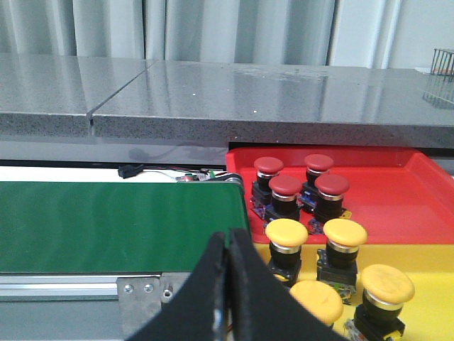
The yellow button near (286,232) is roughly 0.04 meters across.
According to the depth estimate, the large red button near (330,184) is 0.40 meters from the camera.
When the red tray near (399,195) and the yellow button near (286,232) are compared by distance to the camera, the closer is the yellow button.
